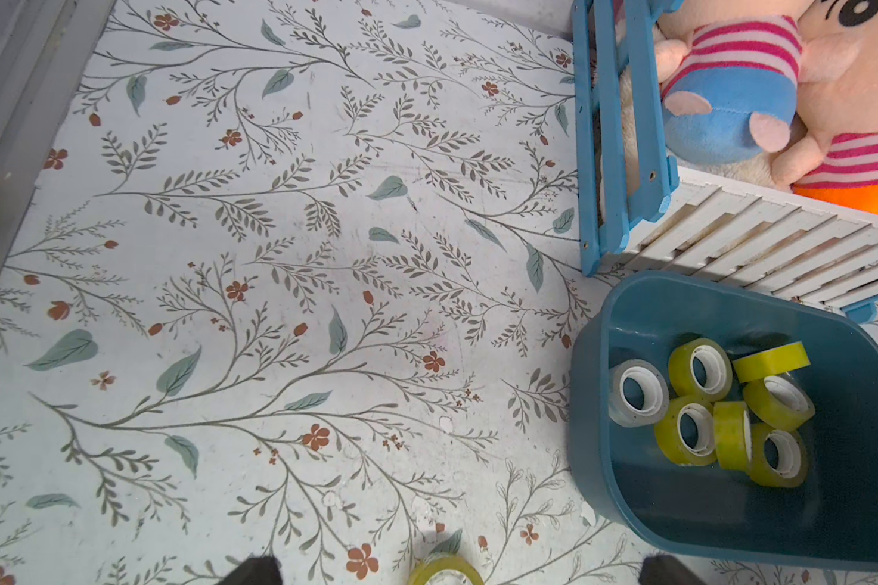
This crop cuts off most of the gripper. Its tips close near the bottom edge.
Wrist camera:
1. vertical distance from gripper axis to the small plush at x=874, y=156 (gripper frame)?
Shift 74 millimeters up to line up.
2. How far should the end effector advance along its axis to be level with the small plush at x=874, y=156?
Around 263 millimeters forward.
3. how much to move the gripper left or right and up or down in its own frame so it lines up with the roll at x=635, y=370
Move 127 millimeters to the right and 64 millimeters down.
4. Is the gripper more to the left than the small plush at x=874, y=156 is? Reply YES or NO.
YES
